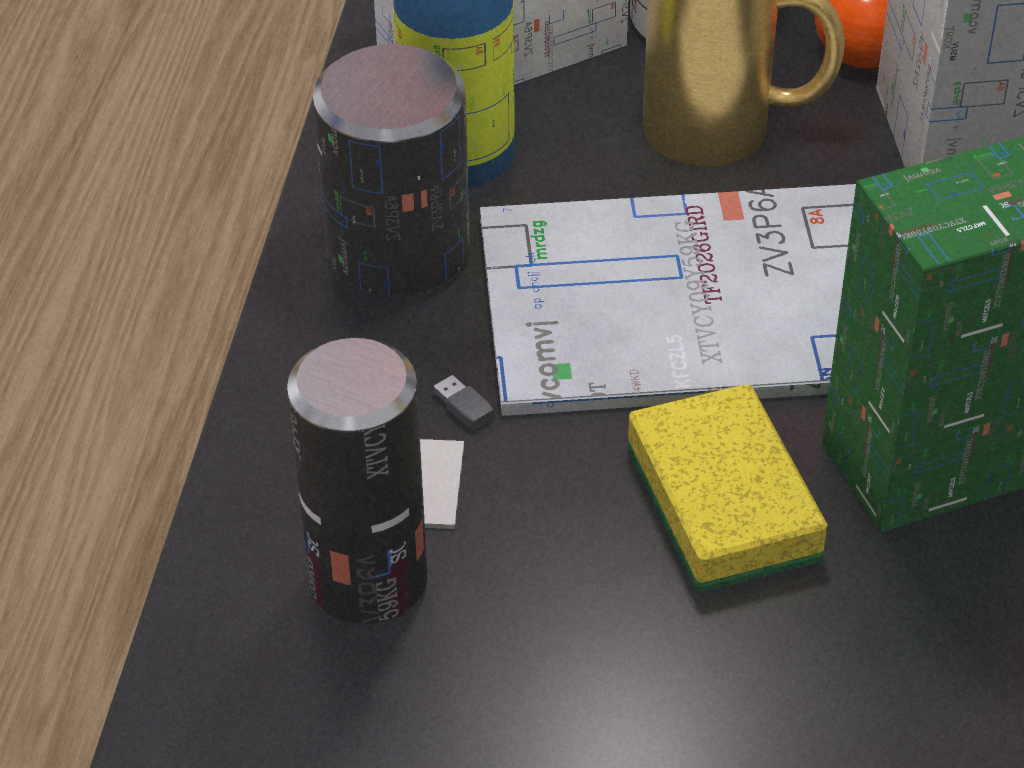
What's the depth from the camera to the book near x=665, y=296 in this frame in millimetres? 1138 mm.
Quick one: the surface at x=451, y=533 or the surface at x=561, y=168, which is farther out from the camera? The surface at x=561, y=168.
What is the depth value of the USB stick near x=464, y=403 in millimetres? 1089 mm.
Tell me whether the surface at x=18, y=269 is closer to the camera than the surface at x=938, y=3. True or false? False.
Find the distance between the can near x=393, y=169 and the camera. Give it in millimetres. 1087 mm.
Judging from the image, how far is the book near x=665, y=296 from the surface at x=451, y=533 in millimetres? 182 mm.
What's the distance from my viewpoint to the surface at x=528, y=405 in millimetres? 1091 mm.
